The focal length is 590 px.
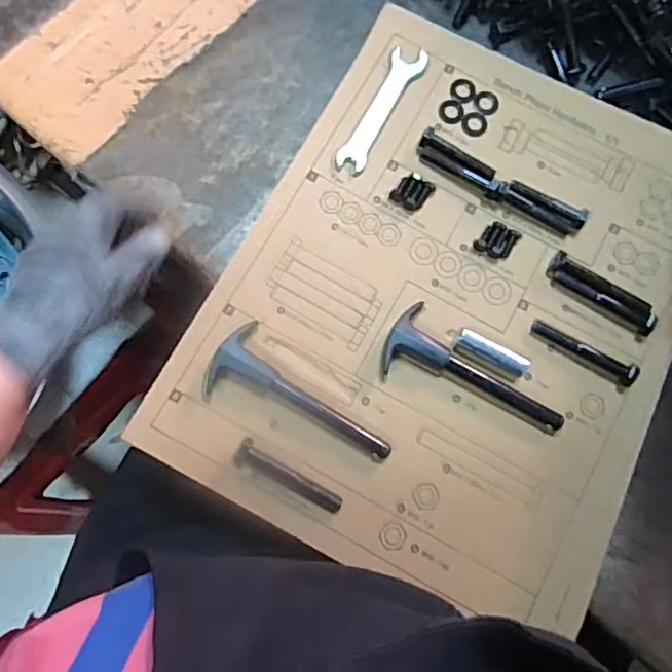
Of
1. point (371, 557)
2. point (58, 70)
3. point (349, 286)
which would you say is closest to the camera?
point (371, 557)

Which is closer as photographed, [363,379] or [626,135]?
[363,379]

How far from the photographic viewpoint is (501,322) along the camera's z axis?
1.387 feet

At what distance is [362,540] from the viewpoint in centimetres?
38.4

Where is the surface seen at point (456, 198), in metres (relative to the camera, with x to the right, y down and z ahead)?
(0.089, -0.101, 0.438)

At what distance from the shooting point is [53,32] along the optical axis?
47.4 cm

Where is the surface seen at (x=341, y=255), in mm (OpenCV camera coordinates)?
(4, -58, 424)

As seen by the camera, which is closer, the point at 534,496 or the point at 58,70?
the point at 534,496

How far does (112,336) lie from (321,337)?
0.315 meters

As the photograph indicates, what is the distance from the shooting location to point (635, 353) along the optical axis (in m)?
0.419

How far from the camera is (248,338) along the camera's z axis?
0.405 meters

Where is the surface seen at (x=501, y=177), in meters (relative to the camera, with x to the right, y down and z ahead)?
(0.123, -0.118, 0.440)

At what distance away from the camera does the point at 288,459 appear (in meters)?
0.392

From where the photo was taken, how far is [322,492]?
38.9 cm

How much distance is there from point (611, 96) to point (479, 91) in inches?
4.92

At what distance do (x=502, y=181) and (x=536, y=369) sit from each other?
0.141 metres

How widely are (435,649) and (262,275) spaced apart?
10.71 inches

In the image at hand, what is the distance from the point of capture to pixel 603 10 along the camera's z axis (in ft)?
1.578

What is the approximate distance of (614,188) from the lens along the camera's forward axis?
0.446 m

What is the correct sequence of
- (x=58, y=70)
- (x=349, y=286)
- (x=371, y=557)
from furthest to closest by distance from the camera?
(x=58, y=70) > (x=349, y=286) > (x=371, y=557)

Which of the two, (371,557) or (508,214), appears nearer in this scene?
(371,557)

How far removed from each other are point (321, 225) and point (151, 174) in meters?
0.142

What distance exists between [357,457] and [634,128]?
32.9 cm
